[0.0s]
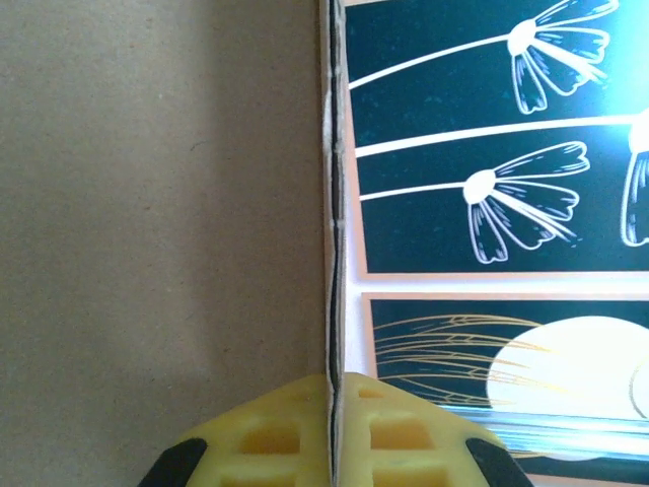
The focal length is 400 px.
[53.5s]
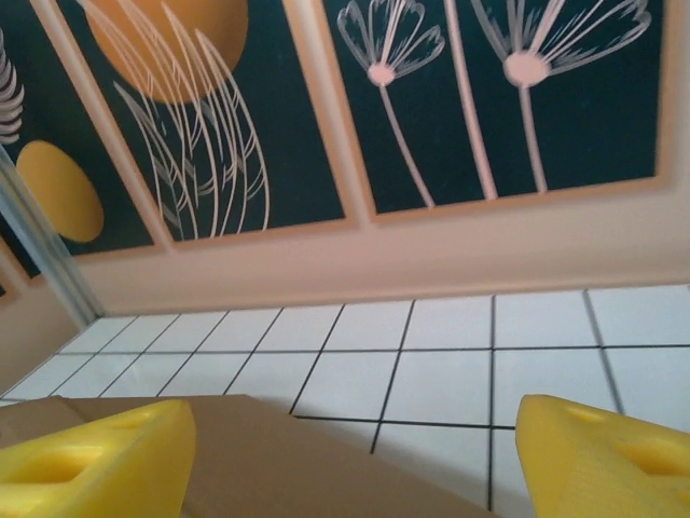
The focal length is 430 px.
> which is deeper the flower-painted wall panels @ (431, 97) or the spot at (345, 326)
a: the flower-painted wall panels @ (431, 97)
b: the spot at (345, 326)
b
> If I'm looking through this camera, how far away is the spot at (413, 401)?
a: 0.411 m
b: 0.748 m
a
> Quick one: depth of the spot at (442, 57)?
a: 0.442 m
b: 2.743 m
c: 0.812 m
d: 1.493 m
a
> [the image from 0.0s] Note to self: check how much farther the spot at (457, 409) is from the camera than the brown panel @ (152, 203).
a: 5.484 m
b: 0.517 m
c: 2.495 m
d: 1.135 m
b
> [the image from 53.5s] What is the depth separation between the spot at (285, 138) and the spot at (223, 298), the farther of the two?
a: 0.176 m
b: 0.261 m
a
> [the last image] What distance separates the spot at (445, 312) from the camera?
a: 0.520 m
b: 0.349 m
a
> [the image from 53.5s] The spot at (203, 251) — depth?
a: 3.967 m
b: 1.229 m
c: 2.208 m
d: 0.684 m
d
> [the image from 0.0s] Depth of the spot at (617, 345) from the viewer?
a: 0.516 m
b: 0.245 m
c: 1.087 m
a
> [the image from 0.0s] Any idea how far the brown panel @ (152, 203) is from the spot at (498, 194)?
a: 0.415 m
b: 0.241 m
a
